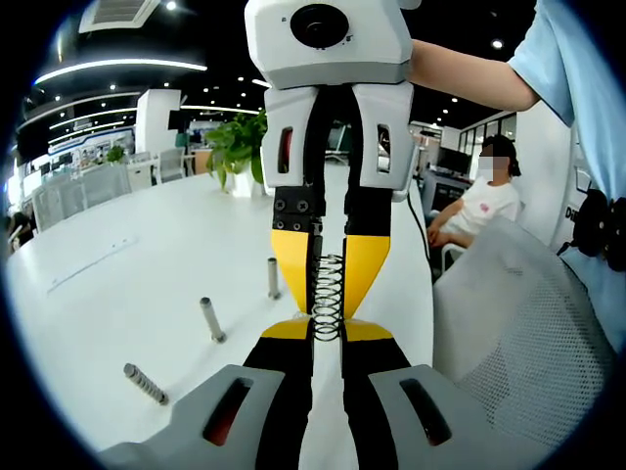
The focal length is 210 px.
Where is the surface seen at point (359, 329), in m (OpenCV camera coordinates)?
(0.019, 0.051, 0.095)

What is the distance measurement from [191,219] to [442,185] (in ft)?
8.725

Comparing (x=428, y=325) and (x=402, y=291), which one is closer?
(x=428, y=325)

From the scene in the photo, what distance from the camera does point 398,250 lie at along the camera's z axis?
413 mm

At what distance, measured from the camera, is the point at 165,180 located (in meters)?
2.280

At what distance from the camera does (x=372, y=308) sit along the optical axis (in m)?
0.256

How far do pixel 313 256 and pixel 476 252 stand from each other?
26.6 cm

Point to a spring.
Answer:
(328, 279)

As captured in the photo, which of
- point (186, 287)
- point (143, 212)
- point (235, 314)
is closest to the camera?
point (235, 314)

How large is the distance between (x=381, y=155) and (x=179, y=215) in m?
0.579

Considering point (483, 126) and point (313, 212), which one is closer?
point (313, 212)

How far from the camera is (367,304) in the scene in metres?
0.264

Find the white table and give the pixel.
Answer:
(118, 295)

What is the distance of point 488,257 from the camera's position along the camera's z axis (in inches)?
8.17

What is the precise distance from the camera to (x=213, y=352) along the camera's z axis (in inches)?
6.61

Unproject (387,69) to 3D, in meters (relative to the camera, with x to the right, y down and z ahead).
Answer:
(0.032, -0.076, 0.073)

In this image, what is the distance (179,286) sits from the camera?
24.7 centimetres

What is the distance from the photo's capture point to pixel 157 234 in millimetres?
375

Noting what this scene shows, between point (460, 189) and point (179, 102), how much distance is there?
20.790 ft
